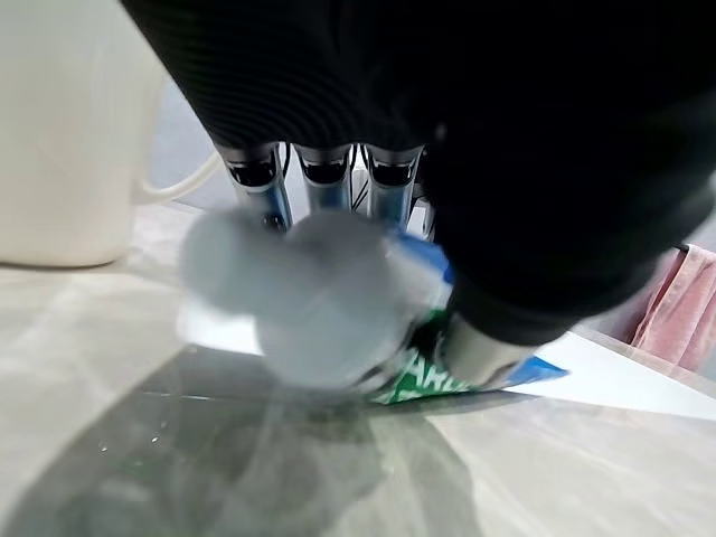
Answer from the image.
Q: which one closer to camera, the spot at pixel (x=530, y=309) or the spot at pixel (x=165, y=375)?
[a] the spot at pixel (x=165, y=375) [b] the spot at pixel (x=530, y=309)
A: [b] the spot at pixel (x=530, y=309)
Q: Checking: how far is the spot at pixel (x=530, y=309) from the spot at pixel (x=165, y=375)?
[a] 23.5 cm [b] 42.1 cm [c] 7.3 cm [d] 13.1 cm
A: [d] 13.1 cm
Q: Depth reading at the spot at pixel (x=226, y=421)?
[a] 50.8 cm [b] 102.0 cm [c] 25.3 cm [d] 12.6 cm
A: [d] 12.6 cm
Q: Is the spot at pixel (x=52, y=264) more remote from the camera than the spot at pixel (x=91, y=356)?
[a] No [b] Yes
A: [b] Yes
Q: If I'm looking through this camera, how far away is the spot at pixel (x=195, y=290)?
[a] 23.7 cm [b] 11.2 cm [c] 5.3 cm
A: [b] 11.2 cm
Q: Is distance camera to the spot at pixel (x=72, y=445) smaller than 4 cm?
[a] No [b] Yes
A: [a] No
